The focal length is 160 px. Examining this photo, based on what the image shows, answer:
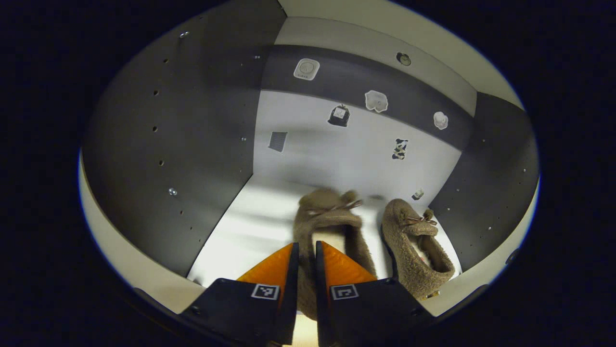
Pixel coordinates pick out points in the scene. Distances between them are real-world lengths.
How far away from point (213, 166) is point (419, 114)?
38.9 centimetres

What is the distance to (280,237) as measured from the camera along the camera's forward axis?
210 millimetres

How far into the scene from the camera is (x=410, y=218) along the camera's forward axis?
0.609 feet

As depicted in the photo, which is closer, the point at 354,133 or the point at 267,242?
the point at 267,242

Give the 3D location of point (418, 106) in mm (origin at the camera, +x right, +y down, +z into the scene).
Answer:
(236, -167, 228)

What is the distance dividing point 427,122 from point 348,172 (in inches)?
9.12

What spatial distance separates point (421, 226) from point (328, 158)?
0.736 ft

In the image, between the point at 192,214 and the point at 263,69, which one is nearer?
the point at 192,214

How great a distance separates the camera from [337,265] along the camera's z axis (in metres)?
0.092

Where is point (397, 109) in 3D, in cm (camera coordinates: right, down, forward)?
(18.0, -15.0, 24.2)

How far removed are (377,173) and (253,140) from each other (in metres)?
0.280

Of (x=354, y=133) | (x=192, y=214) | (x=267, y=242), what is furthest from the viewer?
(x=354, y=133)

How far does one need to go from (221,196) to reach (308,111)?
0.737 ft

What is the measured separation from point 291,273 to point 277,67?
0.333 meters

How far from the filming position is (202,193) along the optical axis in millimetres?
155

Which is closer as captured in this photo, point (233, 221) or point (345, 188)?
point (233, 221)

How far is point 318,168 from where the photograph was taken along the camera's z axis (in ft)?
1.066

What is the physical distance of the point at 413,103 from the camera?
8.97 inches

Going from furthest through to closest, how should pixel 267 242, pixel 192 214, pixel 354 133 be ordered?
pixel 354 133, pixel 267 242, pixel 192 214

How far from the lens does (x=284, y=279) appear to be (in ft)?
0.243

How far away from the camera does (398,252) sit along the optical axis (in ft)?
0.552

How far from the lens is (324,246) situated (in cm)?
12.6

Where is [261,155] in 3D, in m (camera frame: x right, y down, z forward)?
(-0.097, -0.049, 0.315)
